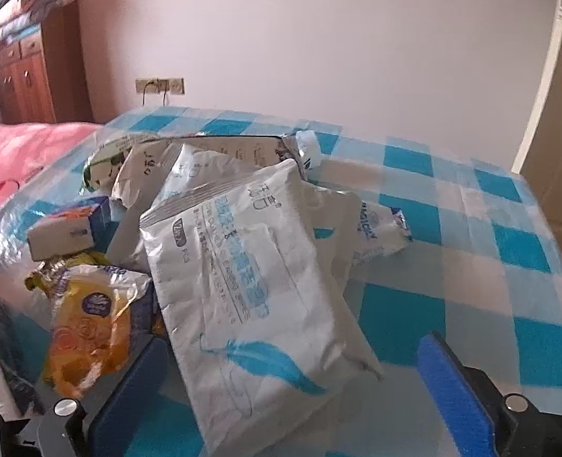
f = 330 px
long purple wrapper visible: No
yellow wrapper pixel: (92,322)
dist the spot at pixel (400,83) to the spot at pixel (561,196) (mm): 776
